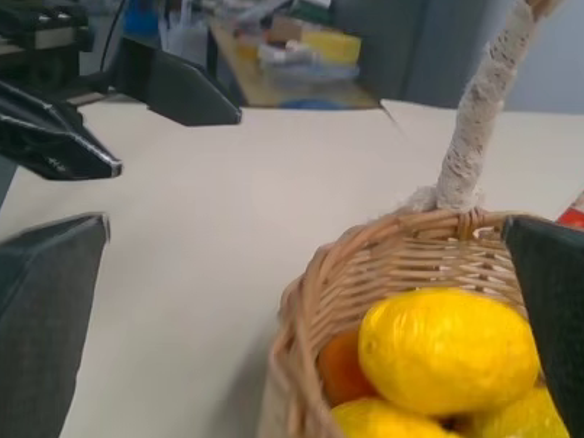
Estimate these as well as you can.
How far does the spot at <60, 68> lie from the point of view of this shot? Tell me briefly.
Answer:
Somewhere near 23.8 cm.
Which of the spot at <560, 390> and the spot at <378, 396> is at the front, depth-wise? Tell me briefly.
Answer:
the spot at <560, 390>
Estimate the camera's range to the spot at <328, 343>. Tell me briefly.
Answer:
About 26.4 cm from the camera.
